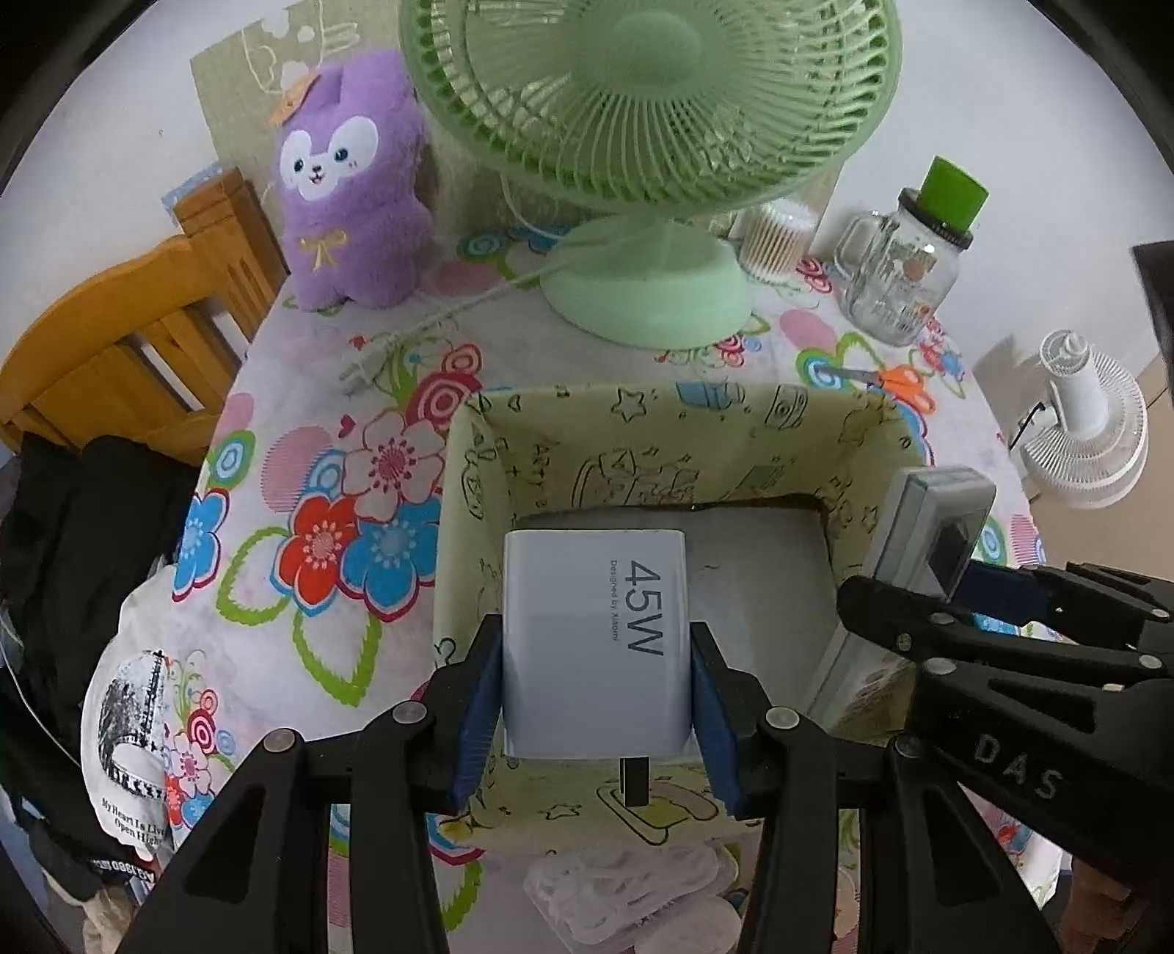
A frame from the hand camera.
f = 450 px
Query: how wide the white charger @ <596, 604> is, in cm?
Result: 4.3 cm, roughly.
